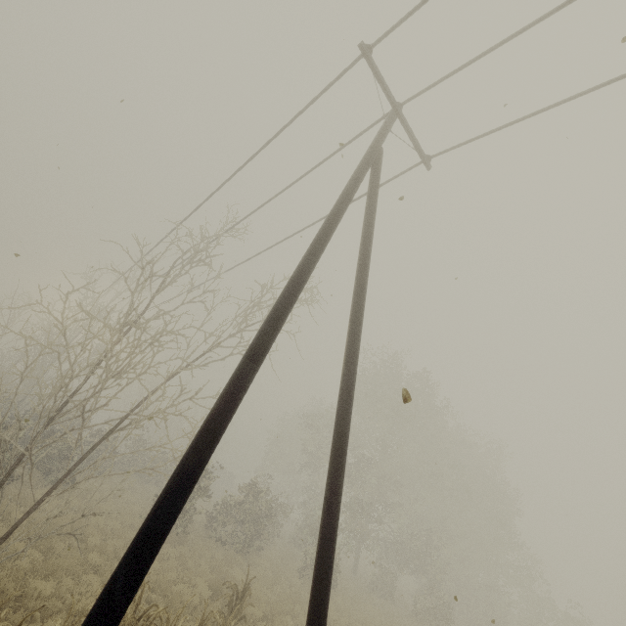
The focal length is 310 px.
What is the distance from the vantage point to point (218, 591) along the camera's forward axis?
11.3 m

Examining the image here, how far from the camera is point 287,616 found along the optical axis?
11625 mm

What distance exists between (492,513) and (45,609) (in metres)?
31.7

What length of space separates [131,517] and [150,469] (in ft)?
30.0

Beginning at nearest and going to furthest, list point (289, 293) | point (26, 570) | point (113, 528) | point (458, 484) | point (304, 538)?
point (289, 293) → point (26, 570) → point (113, 528) → point (304, 538) → point (458, 484)

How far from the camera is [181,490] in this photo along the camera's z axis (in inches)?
119

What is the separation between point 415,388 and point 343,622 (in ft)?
55.0

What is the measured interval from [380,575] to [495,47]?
2778 cm

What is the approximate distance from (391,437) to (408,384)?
5.91 m

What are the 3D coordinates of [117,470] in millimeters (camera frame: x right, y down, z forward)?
(-14631, 11844, 23469)

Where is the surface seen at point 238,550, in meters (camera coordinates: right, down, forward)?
(-4.27, 13.53, 17.86)

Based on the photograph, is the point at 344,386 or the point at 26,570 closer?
the point at 344,386

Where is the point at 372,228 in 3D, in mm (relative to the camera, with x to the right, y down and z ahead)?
(1084, -1550, 5734)

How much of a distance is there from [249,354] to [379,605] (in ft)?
78.4

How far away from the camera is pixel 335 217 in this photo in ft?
16.7

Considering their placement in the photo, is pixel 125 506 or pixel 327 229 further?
pixel 125 506

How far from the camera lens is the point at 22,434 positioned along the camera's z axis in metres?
12.7

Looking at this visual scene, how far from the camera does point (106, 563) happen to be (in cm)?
977

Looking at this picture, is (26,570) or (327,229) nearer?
(327,229)

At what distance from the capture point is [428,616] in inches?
728

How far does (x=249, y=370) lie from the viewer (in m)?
3.69

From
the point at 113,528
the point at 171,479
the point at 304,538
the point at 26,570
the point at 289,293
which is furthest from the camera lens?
the point at 304,538
